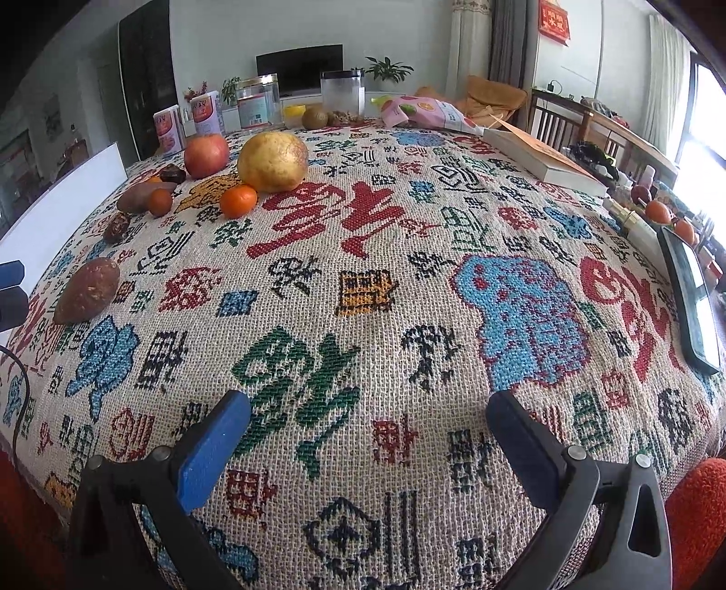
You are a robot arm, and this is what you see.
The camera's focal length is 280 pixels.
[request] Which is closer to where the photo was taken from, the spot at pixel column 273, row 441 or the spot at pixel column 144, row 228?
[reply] The spot at pixel column 273, row 441.
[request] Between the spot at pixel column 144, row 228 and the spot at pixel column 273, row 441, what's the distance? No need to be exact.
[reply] 11 inches.
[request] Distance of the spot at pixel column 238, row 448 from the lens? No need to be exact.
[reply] 4 inches.
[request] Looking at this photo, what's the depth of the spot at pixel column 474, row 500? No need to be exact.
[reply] 3 inches.
